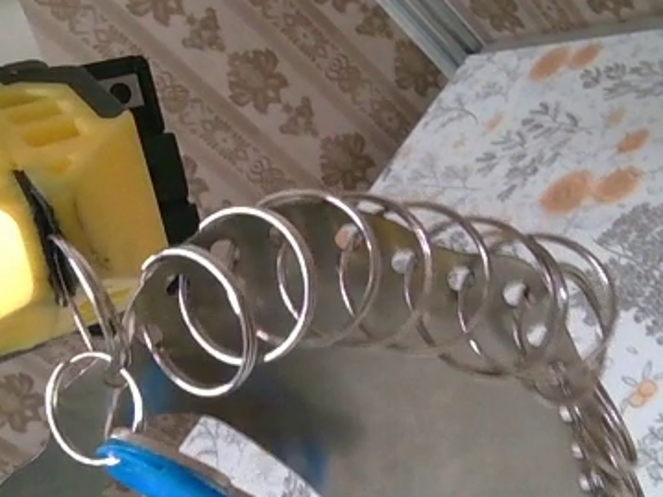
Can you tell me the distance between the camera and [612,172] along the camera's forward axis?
1.674ft

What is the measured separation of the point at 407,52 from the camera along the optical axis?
84.2 cm

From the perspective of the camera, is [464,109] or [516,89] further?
[464,109]

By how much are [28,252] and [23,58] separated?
94 mm

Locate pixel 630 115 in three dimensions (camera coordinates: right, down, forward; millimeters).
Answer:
(213, -94, 533)

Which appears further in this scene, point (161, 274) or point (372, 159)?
point (372, 159)

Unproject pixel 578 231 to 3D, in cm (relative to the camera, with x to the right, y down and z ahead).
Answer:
(16.6, -1.0, 49.7)

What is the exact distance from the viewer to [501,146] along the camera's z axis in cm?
63.5

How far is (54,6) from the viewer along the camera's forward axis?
683mm

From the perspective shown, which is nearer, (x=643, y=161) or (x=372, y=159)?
(x=643, y=161)

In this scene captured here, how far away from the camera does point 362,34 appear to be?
0.816m

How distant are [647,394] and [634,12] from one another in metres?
0.393

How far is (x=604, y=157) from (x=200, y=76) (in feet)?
1.358

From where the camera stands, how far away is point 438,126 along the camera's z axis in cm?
75.2

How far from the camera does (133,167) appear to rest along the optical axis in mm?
134

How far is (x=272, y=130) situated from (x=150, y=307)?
26.50 inches

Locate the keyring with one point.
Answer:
[431,287]

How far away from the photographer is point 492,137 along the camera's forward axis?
0.660 m
